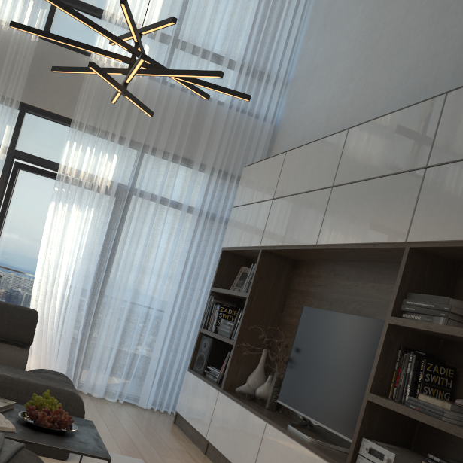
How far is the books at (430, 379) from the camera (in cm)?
319.4
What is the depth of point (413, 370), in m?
3.304
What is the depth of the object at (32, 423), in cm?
323.9
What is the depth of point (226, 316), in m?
5.867
